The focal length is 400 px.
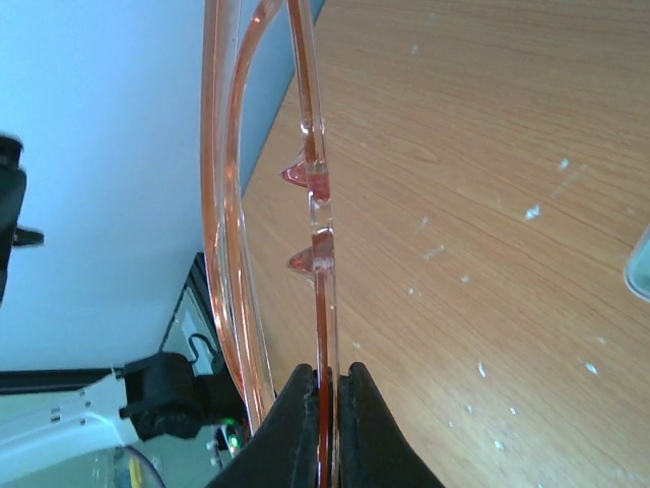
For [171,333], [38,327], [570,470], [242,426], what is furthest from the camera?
[171,333]

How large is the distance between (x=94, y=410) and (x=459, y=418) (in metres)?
0.357

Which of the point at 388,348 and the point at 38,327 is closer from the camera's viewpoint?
the point at 388,348

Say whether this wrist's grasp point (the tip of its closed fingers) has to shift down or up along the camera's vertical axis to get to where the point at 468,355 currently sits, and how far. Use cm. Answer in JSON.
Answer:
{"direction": "down", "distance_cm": 5.4}

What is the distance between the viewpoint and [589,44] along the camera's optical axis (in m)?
0.275

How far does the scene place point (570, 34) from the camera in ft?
0.942

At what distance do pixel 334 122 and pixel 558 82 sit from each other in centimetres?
25.7

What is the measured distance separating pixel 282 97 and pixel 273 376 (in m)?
0.441

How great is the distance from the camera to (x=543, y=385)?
26.1 cm

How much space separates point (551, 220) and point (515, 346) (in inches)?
3.62

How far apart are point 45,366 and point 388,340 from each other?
658 millimetres

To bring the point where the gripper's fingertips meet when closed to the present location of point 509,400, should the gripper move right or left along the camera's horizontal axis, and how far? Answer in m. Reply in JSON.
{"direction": "right", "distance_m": 0.128}

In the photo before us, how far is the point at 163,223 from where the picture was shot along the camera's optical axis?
0.676 m

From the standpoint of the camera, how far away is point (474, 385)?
0.973 ft

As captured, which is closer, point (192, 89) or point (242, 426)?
point (242, 426)

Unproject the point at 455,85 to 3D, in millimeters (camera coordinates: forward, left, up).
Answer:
(357, -118, 141)

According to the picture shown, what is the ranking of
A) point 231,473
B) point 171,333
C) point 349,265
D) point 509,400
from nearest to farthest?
point 231,473 → point 509,400 → point 349,265 → point 171,333

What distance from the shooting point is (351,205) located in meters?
0.436

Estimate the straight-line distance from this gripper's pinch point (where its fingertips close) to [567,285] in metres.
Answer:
0.229

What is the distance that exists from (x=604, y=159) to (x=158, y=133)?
1.864ft

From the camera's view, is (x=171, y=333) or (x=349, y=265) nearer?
(x=349, y=265)

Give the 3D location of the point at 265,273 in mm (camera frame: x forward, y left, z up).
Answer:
(548, 81, -44)

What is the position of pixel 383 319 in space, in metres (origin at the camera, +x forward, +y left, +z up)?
(0.376, -0.055, -0.073)

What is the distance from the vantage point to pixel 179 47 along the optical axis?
560 millimetres

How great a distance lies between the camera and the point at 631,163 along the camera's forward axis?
244 millimetres

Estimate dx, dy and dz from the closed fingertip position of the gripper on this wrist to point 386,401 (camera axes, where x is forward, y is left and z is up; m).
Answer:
(0.261, -0.054, -0.110)

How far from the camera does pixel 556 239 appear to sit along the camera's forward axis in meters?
0.271
